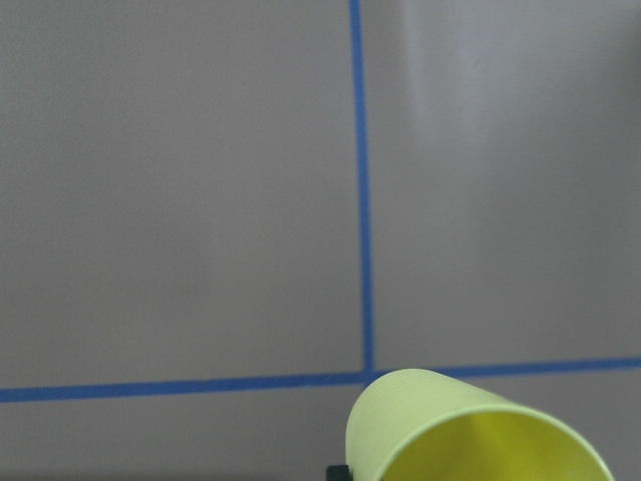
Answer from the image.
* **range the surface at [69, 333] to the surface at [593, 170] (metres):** 0.46
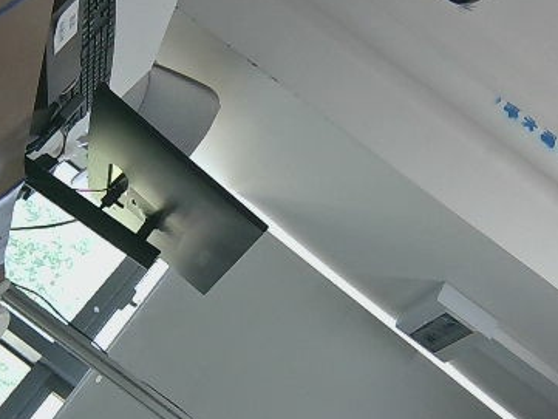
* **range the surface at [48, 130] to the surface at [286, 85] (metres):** 1.30
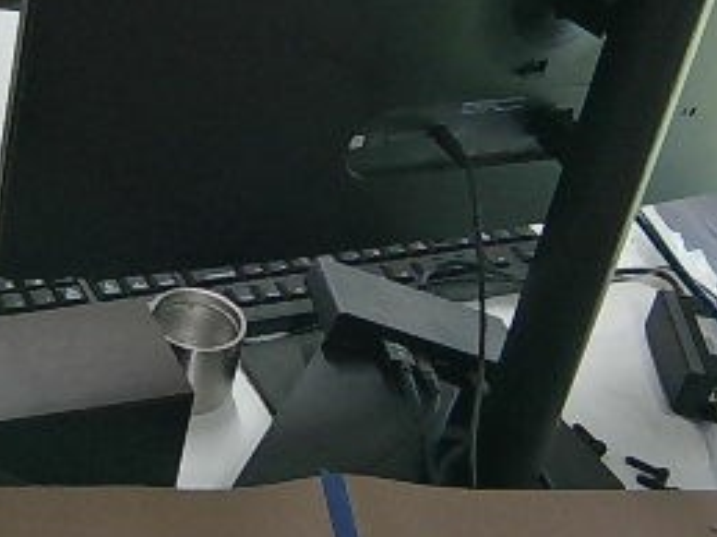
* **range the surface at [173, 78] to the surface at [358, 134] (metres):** 0.11
